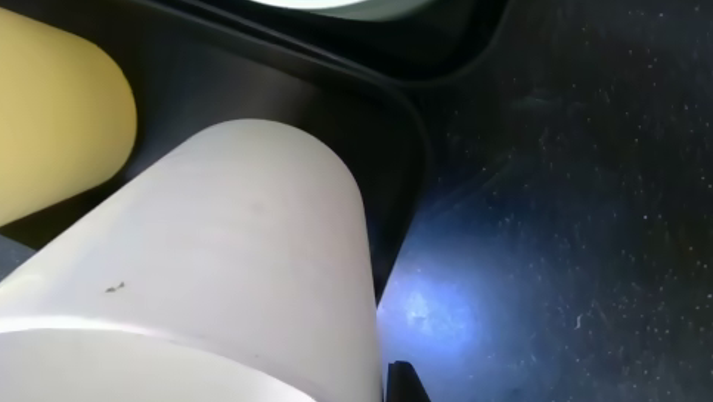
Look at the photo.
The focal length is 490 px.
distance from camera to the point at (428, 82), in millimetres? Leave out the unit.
166

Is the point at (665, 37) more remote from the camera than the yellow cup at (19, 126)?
yes

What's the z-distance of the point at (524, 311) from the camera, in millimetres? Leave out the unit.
175

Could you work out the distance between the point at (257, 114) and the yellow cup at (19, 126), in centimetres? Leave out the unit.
7.3

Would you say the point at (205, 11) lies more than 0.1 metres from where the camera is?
yes

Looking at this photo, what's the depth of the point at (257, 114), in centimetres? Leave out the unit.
18.0

